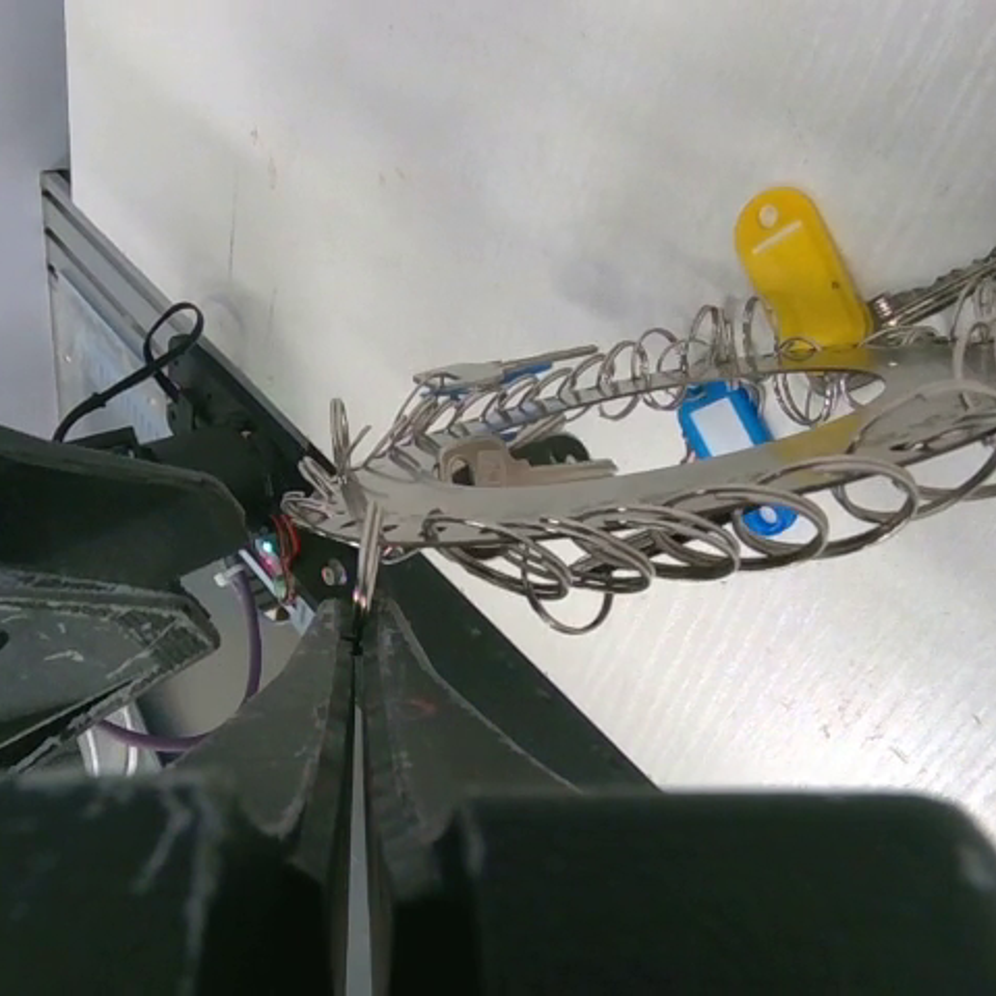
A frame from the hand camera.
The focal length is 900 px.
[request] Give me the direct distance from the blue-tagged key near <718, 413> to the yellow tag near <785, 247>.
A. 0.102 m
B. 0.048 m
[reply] B
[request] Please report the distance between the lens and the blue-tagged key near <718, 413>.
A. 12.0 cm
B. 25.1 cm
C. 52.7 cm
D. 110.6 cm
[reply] B
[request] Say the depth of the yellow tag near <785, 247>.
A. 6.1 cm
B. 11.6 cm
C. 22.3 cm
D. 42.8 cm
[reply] C
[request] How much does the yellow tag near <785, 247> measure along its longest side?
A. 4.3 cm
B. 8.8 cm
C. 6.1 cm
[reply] A
